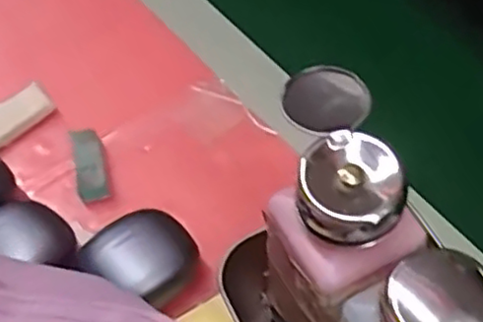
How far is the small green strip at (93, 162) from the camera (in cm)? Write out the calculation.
Edges: (84, 129), (95, 202)
True span ≈ 4.3 cm
Apparent span = √((95 - 84)² + (202 - 129)²) = 74 px
Focal length ≈ 670 px
Depth = focal length × true span / apparent span = 670 × 4.3 / 74 = 38.9 cm
